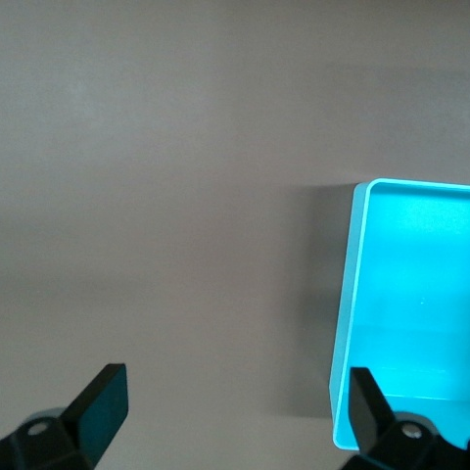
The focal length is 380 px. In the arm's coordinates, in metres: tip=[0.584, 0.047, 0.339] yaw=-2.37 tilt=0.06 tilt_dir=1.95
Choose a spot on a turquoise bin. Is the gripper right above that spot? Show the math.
Turquoise bin: at (461, 276)
Where the gripper would land: (261, 237)
Offset right in the picture ≈ 0.270 m
Offset up in the picture ≈ -0.057 m
Picture right, in the arm's axes = (cos(yaw), sin(yaw)) = (cos(-2.37), sin(-2.37)) = (-0.717, -0.697)
Picture up, in the arm's axes = (-sin(yaw), cos(yaw)) = (0.697, -0.717)
Move = offset right × picture right + offset up × picture up = 0.270 × (-0.717, -0.697) + (-0.057) × (0.697, -0.717) = (-0.233, -0.147) m
Goal = tip + move = (0.584, 0.047) + (-0.233, -0.147) = (0.351, -0.100) m
Length of the move = √((-0.233)² + (-0.147)²) = 0.275 m
Lined up (within 0.02 m)? 0.275 ≥ 0.02, so no
